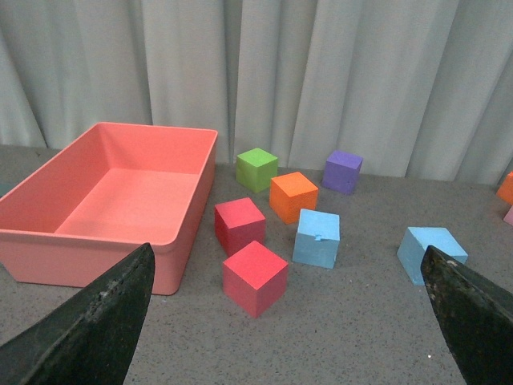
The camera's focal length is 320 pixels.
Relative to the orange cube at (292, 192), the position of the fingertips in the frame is lower.
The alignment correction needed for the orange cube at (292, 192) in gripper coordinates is 51 mm to the right and 193 mm down.
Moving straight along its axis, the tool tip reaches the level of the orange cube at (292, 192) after 386 mm.
